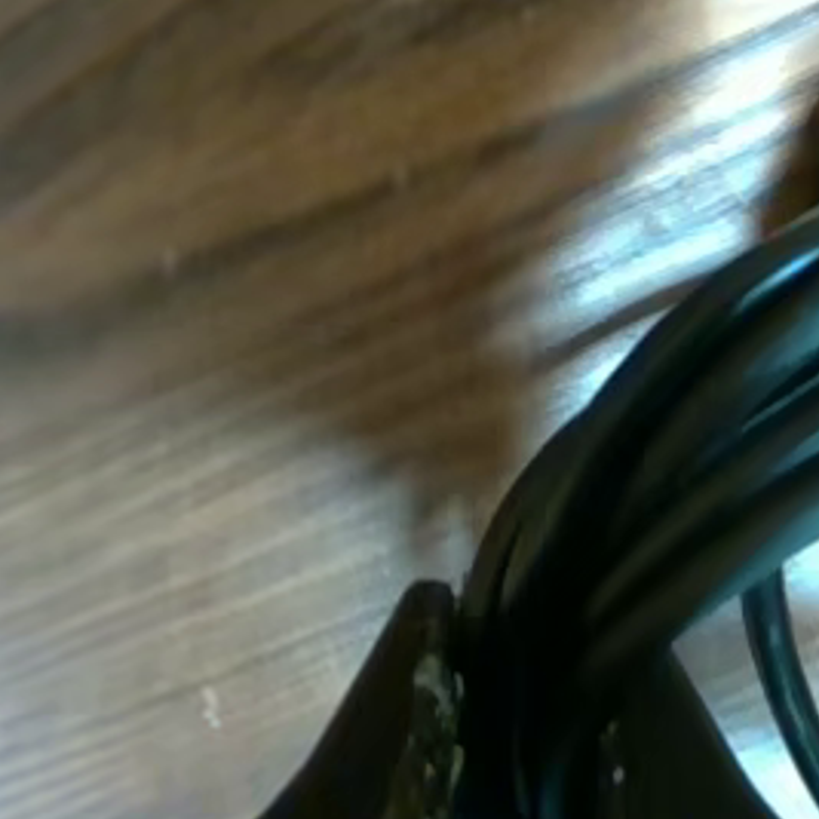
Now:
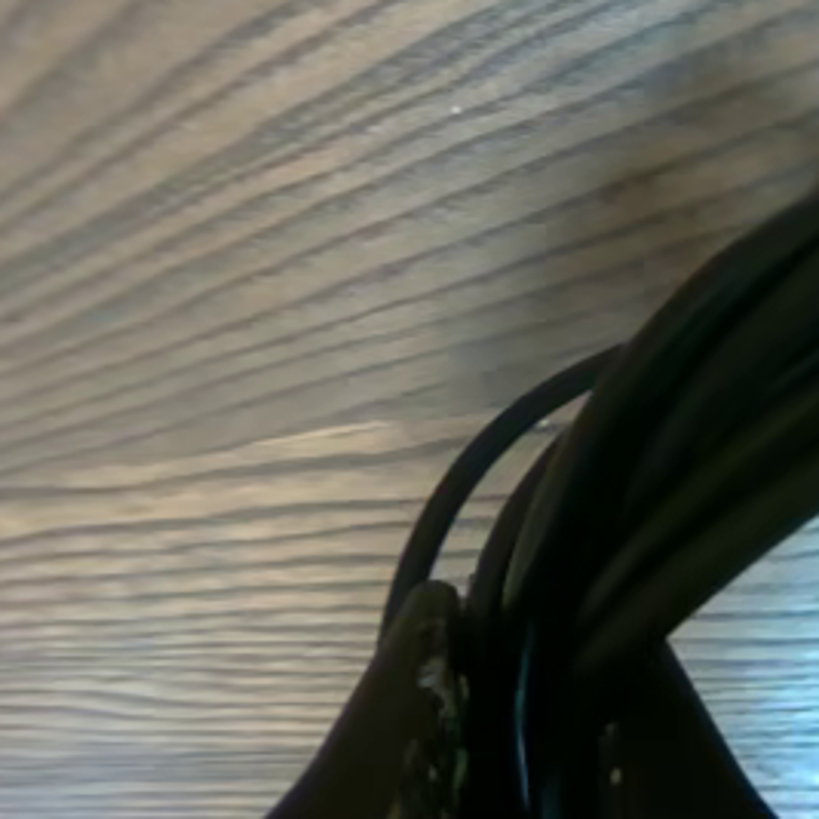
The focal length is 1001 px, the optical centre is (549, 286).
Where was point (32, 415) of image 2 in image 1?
out of view
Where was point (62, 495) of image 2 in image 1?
out of view
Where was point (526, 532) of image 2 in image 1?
on the gripper
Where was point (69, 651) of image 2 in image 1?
out of view
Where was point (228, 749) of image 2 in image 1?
out of view
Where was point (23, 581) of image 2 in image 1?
out of view
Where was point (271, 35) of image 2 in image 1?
out of view
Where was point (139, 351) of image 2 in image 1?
out of view
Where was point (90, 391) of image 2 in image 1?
out of view
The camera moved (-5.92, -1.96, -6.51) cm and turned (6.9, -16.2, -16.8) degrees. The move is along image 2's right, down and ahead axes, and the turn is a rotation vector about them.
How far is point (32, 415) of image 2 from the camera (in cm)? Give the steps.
In image 1: out of view, so can't triangulate
Estimated depth ~ 21.9 cm
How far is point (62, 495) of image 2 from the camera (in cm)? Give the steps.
In image 1: out of view, so can't triangulate
Estimated depth ~ 22.2 cm
